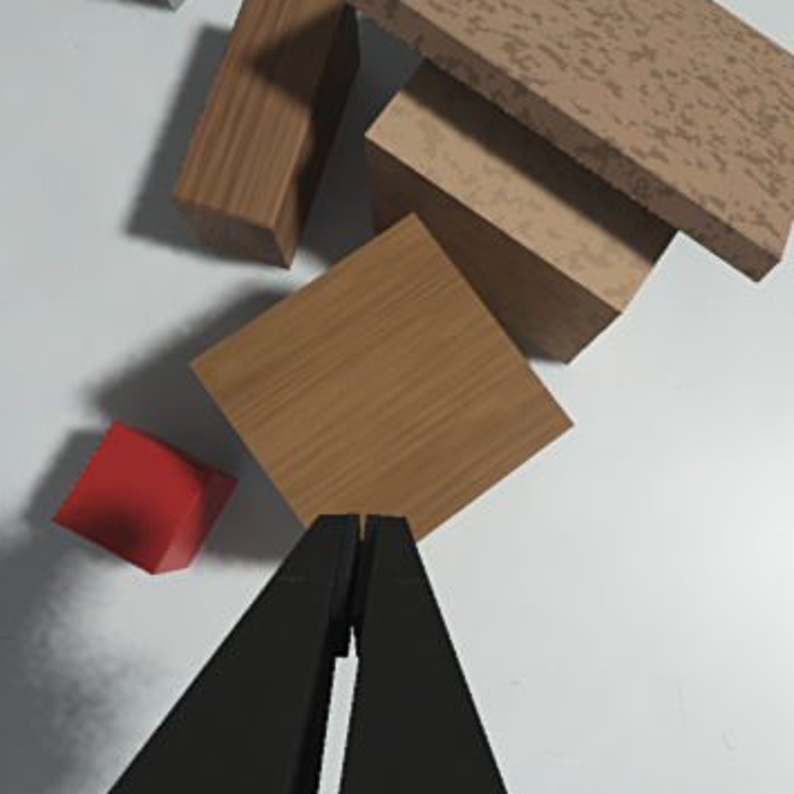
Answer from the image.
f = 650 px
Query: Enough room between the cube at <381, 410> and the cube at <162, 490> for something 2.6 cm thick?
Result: nope
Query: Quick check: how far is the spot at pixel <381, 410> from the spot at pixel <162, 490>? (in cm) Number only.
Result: 6.4
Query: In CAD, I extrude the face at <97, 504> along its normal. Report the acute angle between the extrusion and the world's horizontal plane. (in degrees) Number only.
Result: 90
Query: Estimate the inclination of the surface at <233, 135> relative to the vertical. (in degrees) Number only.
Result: 90
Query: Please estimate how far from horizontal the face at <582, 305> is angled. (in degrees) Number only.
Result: 90
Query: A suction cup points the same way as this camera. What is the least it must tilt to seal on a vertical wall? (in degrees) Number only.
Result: 79
